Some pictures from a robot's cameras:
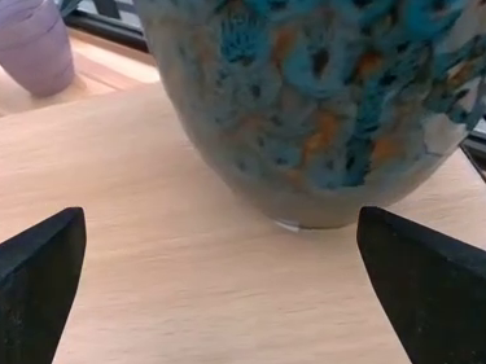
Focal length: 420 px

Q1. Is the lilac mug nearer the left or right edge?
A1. left

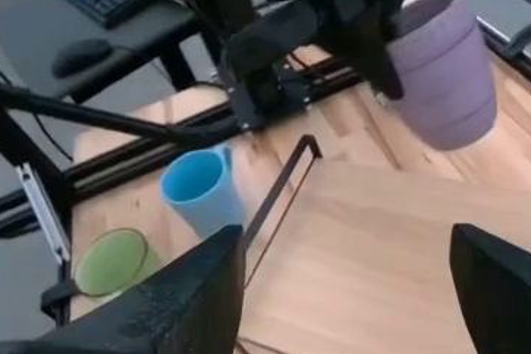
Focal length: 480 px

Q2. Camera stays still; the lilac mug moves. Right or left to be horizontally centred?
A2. left

